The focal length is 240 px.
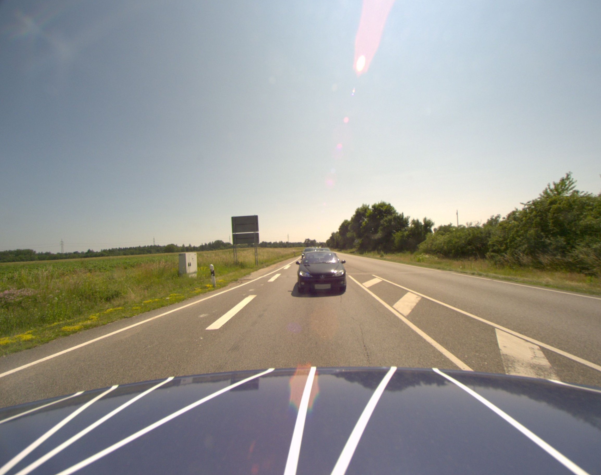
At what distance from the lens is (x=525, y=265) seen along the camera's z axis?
1103cm

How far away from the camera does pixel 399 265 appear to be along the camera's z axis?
17.5 m

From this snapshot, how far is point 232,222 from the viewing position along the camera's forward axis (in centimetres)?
2078

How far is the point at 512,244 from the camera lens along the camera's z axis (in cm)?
1316

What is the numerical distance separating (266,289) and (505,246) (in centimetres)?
1515

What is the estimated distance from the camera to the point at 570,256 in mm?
10719

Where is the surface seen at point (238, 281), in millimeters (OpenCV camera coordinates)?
(-3119, 2273, 12246)

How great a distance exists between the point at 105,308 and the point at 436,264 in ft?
62.2

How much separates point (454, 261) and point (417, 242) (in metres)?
13.1

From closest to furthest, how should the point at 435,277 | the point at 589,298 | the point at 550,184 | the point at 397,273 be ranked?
the point at 589,298, the point at 435,277, the point at 397,273, the point at 550,184

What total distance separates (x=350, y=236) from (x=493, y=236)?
51.8 meters

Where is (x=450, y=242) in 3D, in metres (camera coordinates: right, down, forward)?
(13.10, 0.43, 19.97)

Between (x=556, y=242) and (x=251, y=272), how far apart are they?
1735 cm

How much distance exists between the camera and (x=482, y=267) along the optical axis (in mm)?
13344

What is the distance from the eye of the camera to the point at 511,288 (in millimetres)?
7904

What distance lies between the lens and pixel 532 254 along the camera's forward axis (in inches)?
519

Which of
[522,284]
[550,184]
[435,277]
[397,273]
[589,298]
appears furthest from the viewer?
[550,184]

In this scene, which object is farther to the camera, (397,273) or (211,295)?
(397,273)

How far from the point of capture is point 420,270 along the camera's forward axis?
14.1 m

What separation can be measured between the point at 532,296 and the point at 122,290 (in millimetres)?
13976

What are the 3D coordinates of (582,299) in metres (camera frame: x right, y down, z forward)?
(7.99, 1.73, 6.17)

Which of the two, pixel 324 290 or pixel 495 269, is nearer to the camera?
pixel 324 290

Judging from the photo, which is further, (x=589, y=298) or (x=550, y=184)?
(x=550, y=184)
